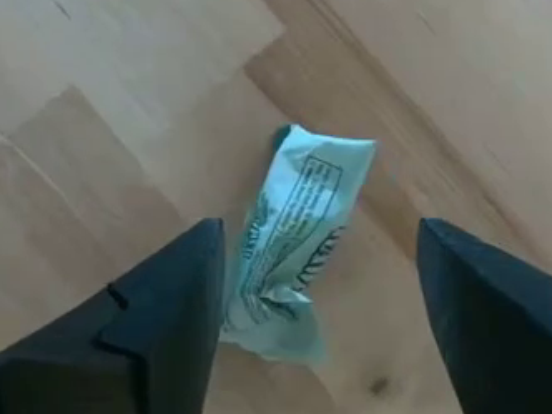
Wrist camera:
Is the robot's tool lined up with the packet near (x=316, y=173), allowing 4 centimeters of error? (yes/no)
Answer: Yes.
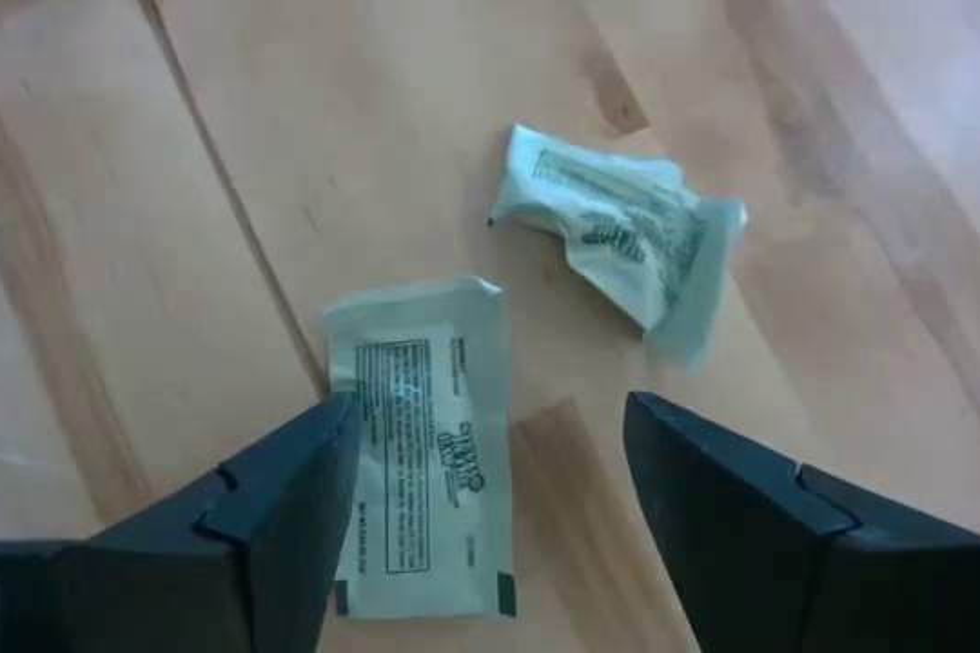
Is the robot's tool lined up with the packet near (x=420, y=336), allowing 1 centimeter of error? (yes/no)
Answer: No.
